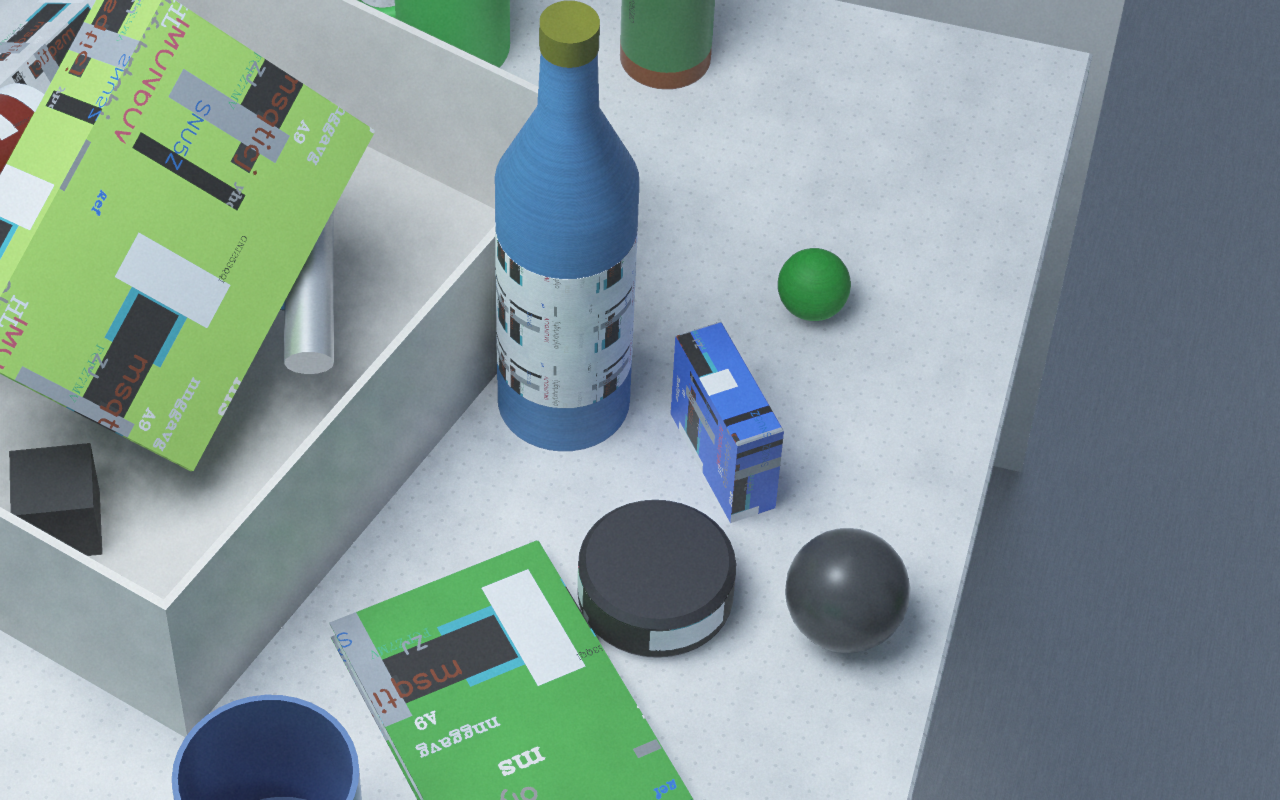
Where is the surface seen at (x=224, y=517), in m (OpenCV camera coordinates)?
(-0.229, 0.065, 1.634)

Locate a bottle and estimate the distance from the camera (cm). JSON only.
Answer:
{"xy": [566, 251], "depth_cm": 153.8}

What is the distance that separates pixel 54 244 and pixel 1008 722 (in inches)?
44.15

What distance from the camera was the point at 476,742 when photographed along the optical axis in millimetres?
1536

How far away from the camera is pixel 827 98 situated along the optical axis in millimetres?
1850

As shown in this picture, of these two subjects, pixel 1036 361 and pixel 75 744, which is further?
pixel 1036 361

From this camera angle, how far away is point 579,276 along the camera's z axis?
1555 mm

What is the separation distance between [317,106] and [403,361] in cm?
14.6

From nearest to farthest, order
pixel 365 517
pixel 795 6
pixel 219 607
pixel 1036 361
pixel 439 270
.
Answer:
1. pixel 219 607
2. pixel 365 517
3. pixel 439 270
4. pixel 795 6
5. pixel 1036 361

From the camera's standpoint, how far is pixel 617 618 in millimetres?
1566

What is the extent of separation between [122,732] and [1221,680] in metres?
1.158

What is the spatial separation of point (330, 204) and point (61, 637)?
0.275 meters

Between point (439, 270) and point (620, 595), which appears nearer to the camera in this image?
point (620, 595)

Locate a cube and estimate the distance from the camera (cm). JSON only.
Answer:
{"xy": [58, 494], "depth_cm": 158.7}

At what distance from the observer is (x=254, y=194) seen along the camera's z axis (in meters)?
1.583

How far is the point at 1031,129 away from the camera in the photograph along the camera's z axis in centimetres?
183.9

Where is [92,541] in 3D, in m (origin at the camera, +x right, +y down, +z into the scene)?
(-0.297, 0.077, 1.606)

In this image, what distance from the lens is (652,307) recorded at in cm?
174.1

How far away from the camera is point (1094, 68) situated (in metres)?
2.173
